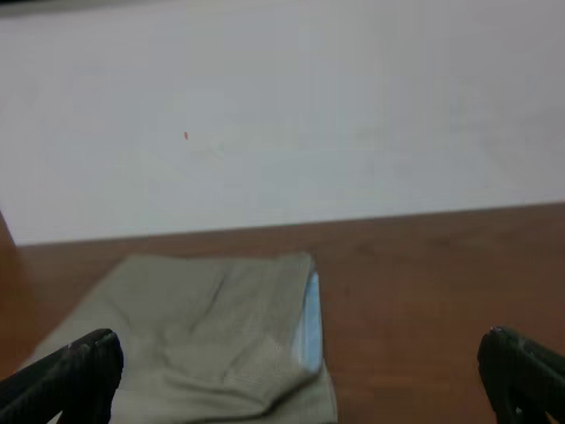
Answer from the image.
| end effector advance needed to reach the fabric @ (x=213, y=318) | 241 mm |
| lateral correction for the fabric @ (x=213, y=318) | left |
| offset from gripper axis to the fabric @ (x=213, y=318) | left by 93 mm / down by 205 mm |
